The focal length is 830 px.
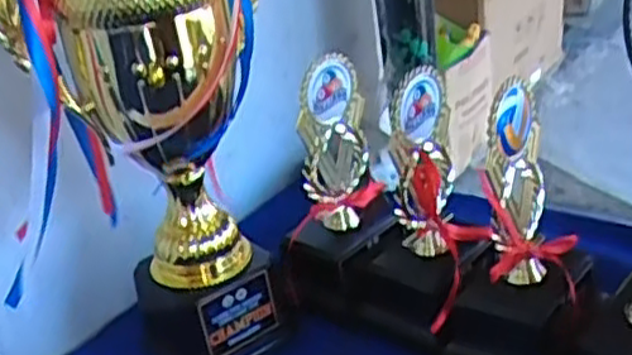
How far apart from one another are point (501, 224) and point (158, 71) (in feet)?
0.806

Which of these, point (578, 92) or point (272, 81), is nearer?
point (272, 81)

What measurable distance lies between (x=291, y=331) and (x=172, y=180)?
0.158 metres

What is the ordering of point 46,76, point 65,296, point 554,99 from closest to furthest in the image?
point 46,76, point 65,296, point 554,99

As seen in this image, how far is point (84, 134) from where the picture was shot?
572 mm

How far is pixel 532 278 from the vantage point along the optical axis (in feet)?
1.892

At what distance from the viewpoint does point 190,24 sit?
530 millimetres

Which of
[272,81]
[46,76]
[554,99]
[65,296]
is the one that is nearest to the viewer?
[46,76]

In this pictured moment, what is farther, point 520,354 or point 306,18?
point 306,18

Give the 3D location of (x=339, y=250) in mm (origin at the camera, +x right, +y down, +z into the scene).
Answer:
(19, 59, 660)

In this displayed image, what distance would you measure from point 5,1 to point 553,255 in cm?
39.4

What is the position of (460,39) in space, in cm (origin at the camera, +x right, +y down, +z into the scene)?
(29.2, -27.8, 166.4)

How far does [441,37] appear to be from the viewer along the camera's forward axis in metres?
1.637

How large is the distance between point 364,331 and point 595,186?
1.300m

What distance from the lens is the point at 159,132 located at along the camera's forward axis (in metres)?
0.543

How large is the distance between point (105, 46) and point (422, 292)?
283 mm

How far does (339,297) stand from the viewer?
2.159 ft

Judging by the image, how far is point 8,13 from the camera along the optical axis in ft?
1.620

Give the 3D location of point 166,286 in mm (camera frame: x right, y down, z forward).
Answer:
(-110, 80, 610)

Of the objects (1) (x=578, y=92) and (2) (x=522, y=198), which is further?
(1) (x=578, y=92)

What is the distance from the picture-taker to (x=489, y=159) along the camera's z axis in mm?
530

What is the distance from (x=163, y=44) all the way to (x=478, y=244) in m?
0.281

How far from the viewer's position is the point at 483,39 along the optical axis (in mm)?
1678
